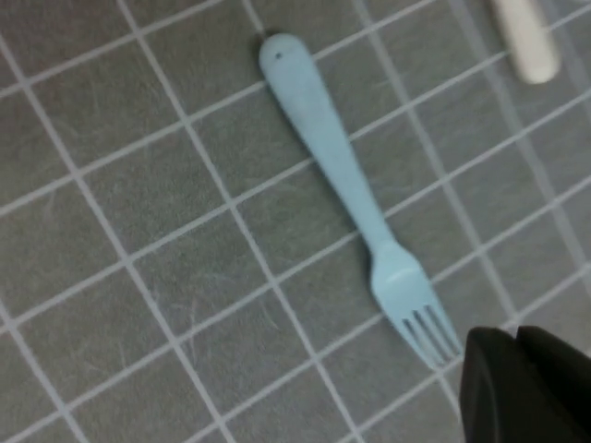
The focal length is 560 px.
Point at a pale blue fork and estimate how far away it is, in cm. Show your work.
Position in the image: (356, 198)
Edges: (269, 37), (442, 366)
Apparent span = sqrt((442 - 269)^2 + (366 - 37)^2) = 372 px
Actual span ≈ 18.2 cm
Depth = focal length * actual span / apparent span = 560 * 18.2 / 372 = 27.4 cm
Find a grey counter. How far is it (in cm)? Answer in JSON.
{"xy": [121, 231], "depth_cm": 24.1}
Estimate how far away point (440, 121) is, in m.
0.287
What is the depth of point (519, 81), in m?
0.300
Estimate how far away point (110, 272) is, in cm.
24.0
